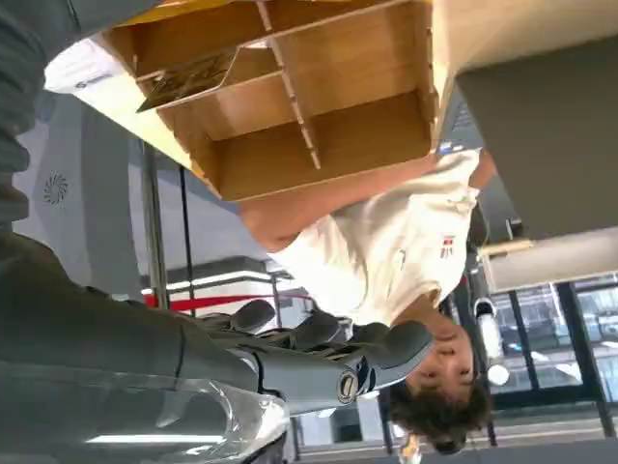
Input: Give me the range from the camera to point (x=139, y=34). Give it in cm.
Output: Maybe 28.7 cm.
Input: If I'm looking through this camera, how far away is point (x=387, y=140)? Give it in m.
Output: About 0.356 m.
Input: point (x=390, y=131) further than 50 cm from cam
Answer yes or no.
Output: no
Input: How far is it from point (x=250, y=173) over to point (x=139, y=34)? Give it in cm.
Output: I get 14.0 cm.
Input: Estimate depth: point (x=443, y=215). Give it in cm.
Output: About 100.8 cm.
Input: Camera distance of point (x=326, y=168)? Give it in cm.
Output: It's about 36.3 cm away.
